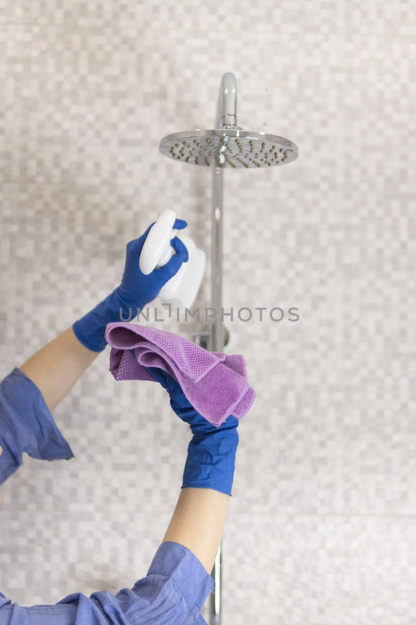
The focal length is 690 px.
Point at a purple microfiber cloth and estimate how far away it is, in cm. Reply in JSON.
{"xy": [185, 367], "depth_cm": 88.0}
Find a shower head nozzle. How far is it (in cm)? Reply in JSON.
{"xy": [228, 148], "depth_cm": 98.8}
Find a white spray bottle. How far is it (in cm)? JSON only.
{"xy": [162, 255], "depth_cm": 102.5}
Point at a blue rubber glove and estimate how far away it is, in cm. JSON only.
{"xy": [130, 292], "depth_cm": 107.3}
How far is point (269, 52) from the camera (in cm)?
122.2
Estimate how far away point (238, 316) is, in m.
1.232
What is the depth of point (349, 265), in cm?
123.3
